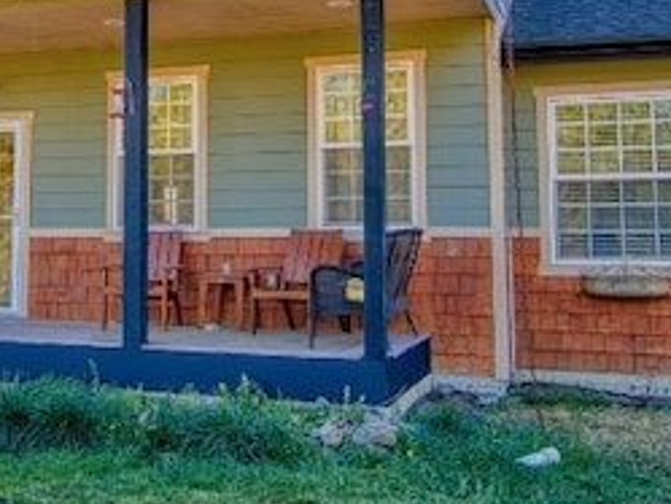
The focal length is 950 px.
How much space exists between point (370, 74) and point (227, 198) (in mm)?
3060

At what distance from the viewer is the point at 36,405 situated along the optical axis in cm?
617

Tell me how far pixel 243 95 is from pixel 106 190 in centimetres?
173

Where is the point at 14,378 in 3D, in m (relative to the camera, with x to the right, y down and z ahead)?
(-2.45, 0.96, 7.14)

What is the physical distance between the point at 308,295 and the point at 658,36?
12.6 ft

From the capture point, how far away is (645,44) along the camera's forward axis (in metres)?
8.58

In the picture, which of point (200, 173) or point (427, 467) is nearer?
point (427, 467)

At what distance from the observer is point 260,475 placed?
557cm

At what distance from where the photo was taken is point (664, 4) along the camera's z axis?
8.96m

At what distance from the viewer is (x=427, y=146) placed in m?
8.63

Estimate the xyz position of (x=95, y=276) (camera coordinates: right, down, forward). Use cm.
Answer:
(-244, 24, 950)

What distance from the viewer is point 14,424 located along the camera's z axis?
6223mm

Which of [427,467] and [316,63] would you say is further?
[316,63]

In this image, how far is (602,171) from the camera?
29.6 ft

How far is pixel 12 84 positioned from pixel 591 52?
5.85m

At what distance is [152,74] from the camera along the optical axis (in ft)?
30.6

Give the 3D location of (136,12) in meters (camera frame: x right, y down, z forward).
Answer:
(-1.53, -1.84, 7.01)

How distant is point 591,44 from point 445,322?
280cm

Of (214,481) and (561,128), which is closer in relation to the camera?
(214,481)

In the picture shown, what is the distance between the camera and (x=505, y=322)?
8.56m

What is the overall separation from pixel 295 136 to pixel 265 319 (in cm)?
175
